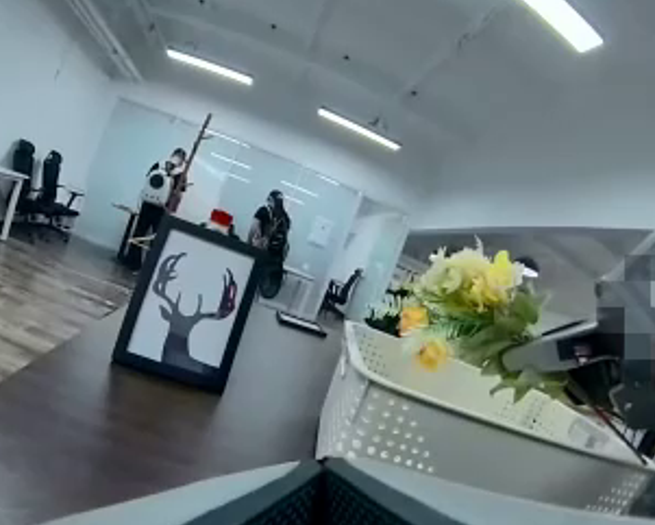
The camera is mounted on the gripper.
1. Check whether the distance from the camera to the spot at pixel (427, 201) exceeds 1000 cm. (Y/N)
N
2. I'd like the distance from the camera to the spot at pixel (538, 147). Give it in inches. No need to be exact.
132 in
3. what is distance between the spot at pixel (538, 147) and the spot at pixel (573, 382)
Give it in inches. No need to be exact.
159 in
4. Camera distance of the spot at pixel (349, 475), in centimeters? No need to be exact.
9 cm
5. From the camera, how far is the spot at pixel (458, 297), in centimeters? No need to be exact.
33 cm
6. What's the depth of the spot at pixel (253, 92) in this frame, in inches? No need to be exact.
192 in
